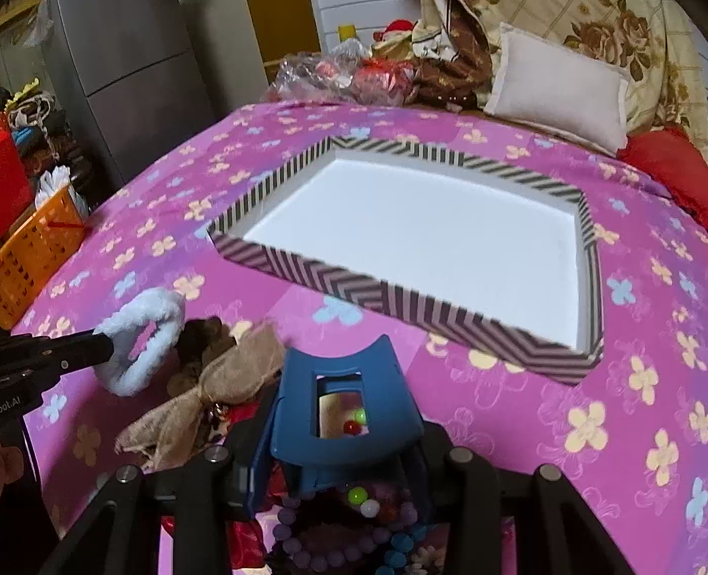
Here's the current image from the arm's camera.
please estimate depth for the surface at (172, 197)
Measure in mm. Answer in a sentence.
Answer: From the lens, the surface at (172, 197) is about 433 mm away.
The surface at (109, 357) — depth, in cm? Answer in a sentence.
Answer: The depth of the surface at (109, 357) is 15.0 cm.
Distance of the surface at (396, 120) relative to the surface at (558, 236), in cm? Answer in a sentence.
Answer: The surface at (558, 236) and the surface at (396, 120) are 42.0 cm apart.
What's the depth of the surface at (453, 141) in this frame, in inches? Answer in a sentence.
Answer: The surface at (453, 141) appears at a camera distance of 17.6 in.
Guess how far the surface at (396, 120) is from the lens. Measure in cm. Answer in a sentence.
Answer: From the viewpoint of this photo, the surface at (396, 120) is 55.1 cm away.
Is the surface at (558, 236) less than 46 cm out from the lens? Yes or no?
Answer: yes
